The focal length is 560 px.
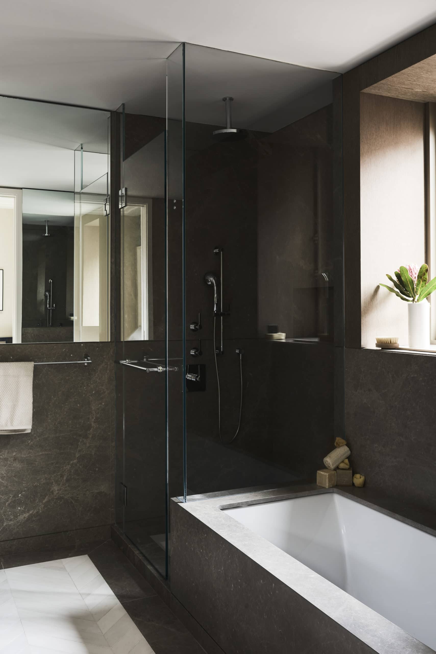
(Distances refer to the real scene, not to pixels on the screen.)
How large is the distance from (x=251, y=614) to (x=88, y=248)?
2.23 meters

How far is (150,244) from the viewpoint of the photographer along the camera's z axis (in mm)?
2953

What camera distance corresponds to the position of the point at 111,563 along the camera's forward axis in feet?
10.2

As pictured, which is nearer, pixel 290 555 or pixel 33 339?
pixel 290 555

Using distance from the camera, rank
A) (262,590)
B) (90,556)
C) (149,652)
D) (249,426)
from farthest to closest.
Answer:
(90,556) > (249,426) > (149,652) > (262,590)

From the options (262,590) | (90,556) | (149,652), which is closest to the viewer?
(262,590)

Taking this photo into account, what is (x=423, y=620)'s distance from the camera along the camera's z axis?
2.07 meters

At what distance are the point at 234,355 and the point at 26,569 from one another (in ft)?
5.42

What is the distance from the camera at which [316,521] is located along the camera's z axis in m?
2.59

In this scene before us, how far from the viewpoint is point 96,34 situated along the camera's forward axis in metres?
2.35

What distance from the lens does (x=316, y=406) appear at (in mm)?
2809

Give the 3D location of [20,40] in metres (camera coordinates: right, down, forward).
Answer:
(-0.84, -1.22, 2.39)

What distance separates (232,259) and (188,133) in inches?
23.2

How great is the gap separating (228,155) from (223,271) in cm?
53

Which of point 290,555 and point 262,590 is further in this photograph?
point 290,555

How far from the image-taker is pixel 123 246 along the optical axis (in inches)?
130

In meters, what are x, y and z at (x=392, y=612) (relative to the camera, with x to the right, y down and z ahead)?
(0.68, 1.12, 2.19)

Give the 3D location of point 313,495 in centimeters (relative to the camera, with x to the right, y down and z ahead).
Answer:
(45, 79, 264)

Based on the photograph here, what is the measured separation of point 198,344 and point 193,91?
1111 millimetres

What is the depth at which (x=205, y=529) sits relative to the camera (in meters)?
2.21

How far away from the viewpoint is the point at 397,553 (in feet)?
7.51

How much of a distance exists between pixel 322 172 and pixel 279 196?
11.1 inches
